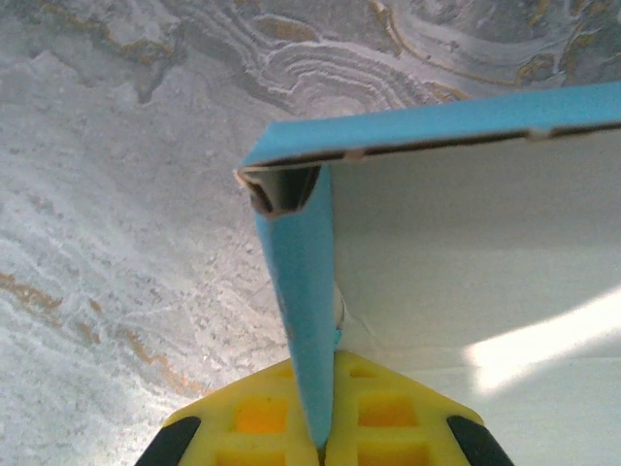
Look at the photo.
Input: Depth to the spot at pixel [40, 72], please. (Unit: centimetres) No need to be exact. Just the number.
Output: 10
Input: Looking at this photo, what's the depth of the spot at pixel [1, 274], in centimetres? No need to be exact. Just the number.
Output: 11
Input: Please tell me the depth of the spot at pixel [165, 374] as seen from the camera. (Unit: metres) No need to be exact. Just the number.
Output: 0.12
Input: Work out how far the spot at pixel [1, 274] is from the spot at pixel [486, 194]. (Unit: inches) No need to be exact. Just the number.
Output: 6
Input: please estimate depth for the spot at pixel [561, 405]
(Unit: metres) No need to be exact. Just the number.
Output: 0.12
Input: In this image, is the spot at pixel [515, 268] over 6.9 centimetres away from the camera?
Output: Yes
